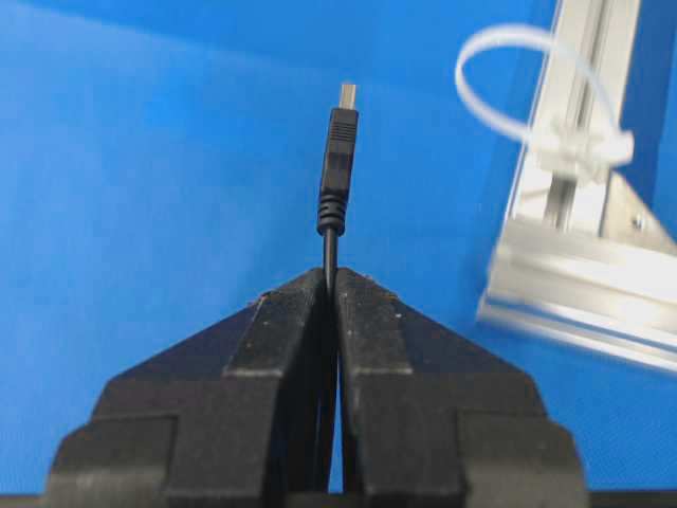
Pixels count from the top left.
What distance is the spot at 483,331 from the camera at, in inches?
It's 9.4 inches away.

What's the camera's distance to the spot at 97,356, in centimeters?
Its depth is about 24.2 centimeters.

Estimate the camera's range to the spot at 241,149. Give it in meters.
The depth is 0.279 meters.

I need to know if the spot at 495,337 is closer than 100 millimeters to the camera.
No.

